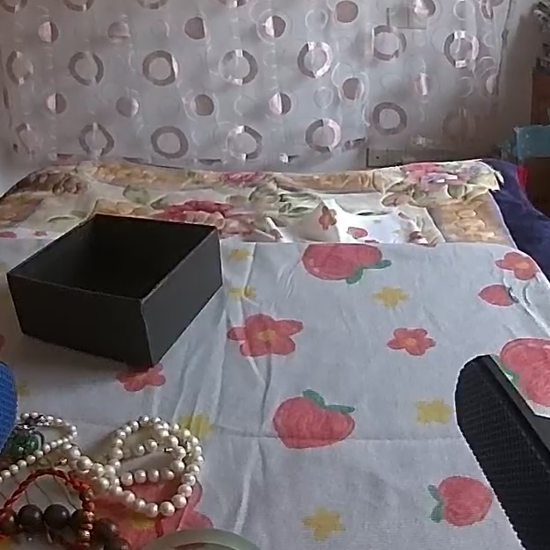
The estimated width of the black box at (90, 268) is 16 cm.
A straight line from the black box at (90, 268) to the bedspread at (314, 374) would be 24 cm long.
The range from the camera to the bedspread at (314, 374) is 35 cm.
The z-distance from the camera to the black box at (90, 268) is 49 cm.
